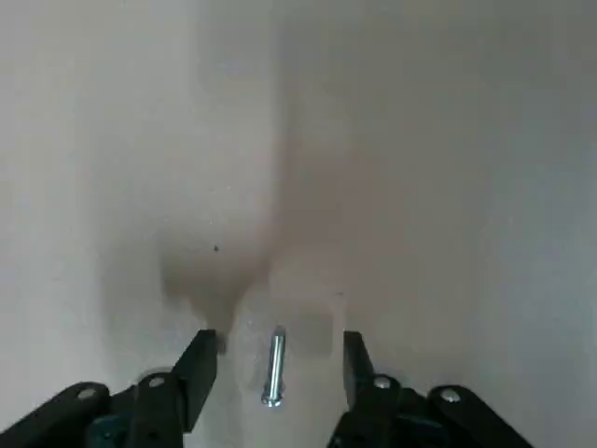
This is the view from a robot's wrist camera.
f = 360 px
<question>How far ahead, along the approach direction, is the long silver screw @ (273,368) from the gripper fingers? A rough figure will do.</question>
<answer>1 centimeter</answer>
